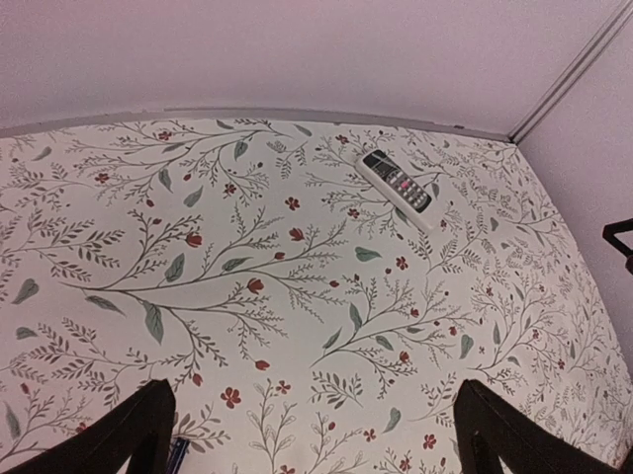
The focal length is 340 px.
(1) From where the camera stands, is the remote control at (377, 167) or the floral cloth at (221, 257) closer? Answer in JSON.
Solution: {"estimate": "floral cloth"}
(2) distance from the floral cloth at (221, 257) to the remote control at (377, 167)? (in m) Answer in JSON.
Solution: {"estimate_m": 0.23}
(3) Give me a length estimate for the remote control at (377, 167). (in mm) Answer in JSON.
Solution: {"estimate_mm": 128}
